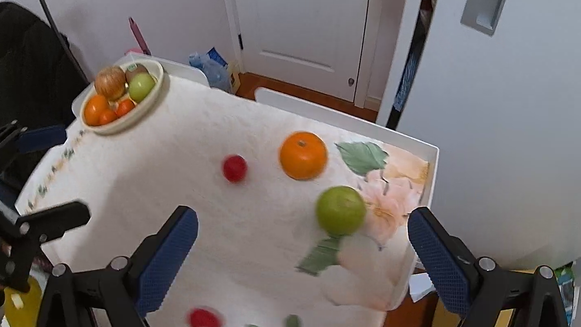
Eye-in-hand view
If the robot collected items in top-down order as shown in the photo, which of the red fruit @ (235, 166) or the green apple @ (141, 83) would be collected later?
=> the red fruit
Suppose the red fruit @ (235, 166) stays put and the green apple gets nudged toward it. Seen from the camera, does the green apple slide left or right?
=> right
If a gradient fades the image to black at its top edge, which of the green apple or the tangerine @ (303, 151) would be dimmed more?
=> the green apple
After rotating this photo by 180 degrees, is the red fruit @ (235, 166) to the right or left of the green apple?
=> left
